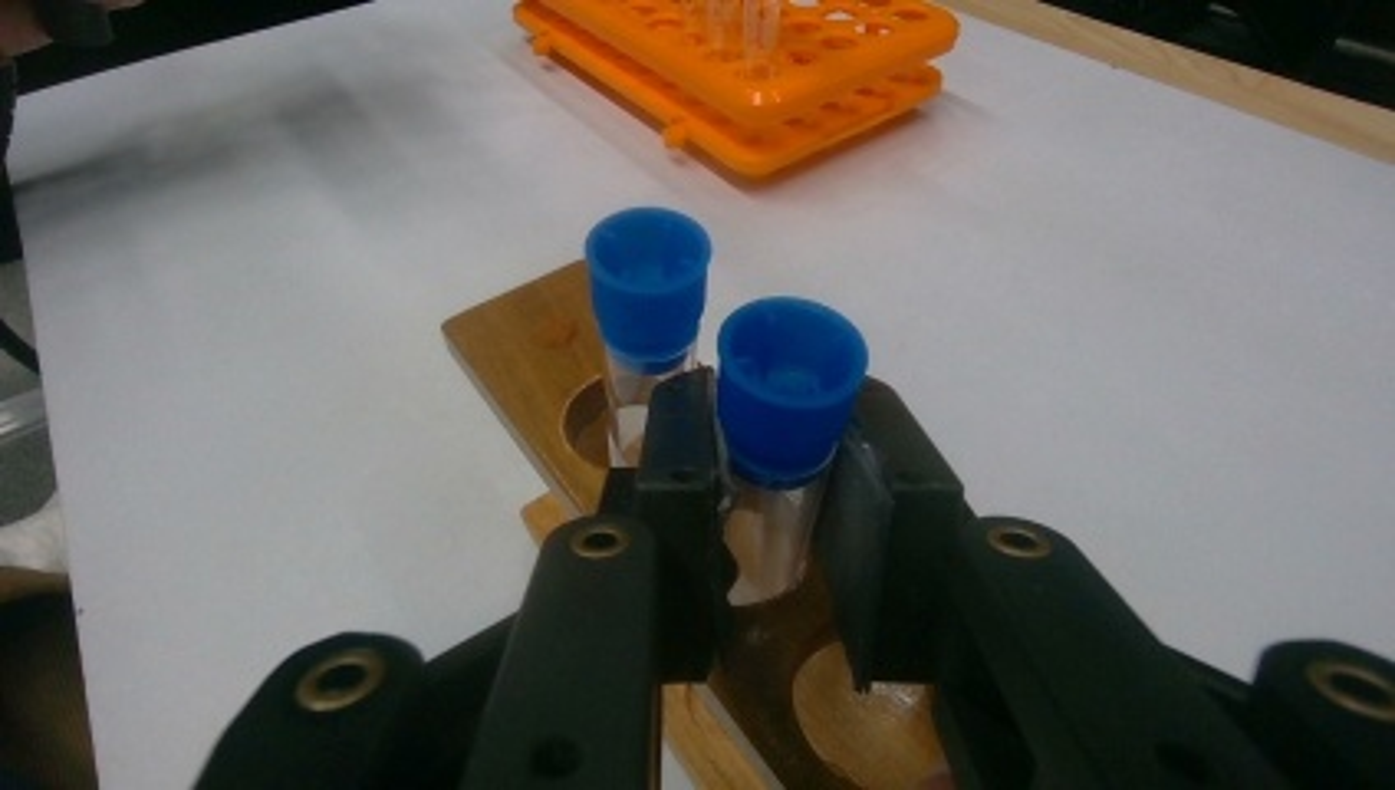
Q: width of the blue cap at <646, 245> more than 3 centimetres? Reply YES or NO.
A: NO
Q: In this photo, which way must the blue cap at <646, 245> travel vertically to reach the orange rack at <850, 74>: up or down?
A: Up
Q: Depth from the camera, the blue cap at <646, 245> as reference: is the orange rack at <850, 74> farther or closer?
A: Farther
